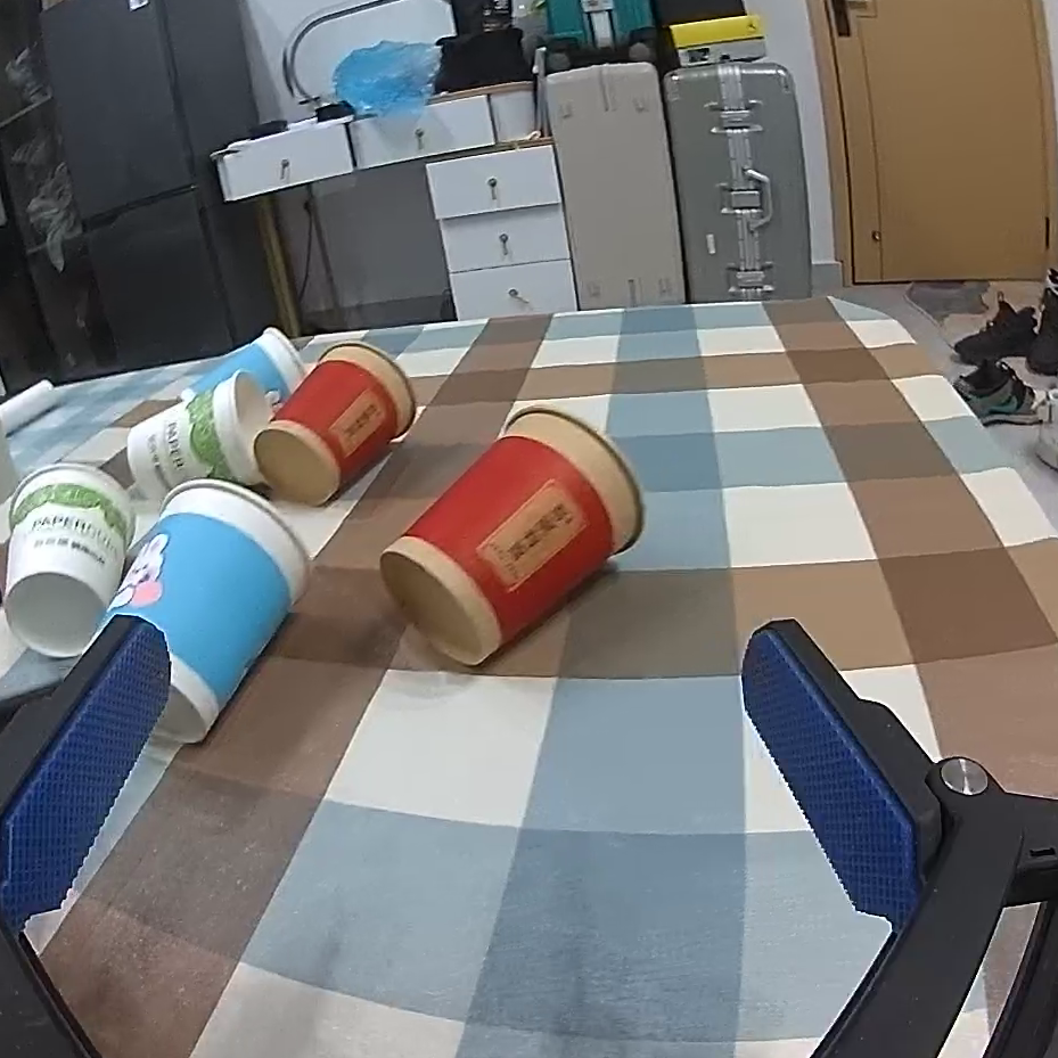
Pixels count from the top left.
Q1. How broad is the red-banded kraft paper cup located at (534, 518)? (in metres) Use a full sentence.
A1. The breadth of the red-banded kraft paper cup located at (534, 518) is about 0.059 metres.

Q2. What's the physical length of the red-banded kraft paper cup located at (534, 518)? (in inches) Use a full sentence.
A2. Measured along its longest side, the red-banded kraft paper cup located at (534, 518) is about 3.9 inches.

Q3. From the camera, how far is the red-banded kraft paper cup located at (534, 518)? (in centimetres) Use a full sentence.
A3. Along the camera's viewing axis, the red-banded kraft paper cup located at (534, 518) is 24.1 centimetres out.

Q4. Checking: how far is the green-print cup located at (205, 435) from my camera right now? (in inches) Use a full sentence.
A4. The range from the camera to the green-print cup located at (205, 435) is 15.5 inches.

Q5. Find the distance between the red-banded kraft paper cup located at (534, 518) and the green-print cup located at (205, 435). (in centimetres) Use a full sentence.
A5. distance from the red-banded kraft paper cup located at (534, 518) to the green-print cup located at (205, 435) is roughly 23.3 centimetres

